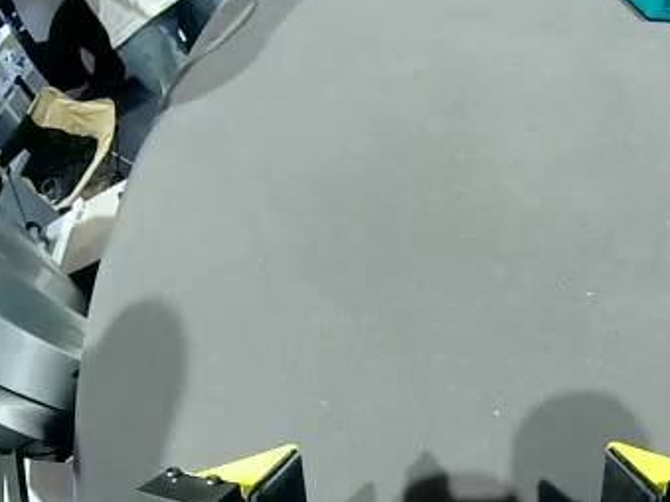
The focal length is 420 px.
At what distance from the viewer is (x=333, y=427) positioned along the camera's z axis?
0.223 meters

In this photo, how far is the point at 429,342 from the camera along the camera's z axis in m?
0.228

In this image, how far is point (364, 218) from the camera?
11.51 inches

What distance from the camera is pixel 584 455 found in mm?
164

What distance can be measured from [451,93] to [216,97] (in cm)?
28.6

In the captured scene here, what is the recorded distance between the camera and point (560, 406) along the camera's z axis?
0.182 m

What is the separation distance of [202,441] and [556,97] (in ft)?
1.220

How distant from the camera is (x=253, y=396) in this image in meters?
0.252

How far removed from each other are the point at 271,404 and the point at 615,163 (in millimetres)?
286

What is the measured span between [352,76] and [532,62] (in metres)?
0.174

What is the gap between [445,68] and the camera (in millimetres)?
360

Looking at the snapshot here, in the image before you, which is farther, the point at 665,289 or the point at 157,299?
the point at 157,299

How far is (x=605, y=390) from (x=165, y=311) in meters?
0.316

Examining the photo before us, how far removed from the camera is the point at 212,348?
28.3 cm

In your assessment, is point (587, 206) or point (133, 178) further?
point (133, 178)

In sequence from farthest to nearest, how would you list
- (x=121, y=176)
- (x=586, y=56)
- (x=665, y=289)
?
(x=121, y=176) > (x=586, y=56) > (x=665, y=289)

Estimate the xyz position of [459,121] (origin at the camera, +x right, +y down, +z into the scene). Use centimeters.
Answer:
(9.4, -10.5, 31.4)

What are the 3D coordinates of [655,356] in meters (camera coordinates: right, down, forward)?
(0.171, 0.055, 0.172)

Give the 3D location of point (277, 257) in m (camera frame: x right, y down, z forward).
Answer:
(-0.042, 0.004, 0.302)

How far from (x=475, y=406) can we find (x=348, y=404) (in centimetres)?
7.2

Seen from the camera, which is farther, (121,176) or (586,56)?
(121,176)

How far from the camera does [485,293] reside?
0.232 meters

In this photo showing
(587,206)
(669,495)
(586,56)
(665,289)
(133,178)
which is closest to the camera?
(669,495)
